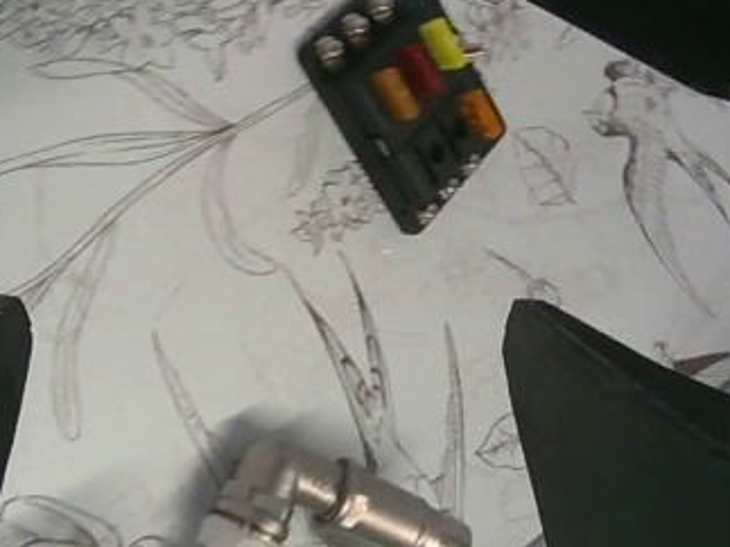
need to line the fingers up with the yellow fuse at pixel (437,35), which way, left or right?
right
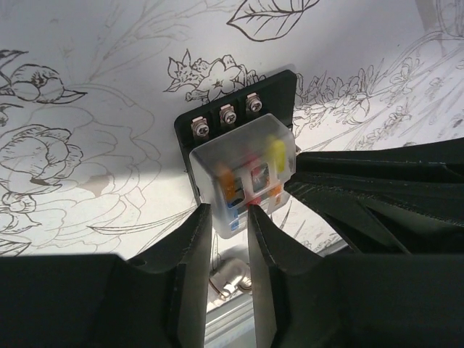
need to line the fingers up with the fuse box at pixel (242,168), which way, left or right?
right
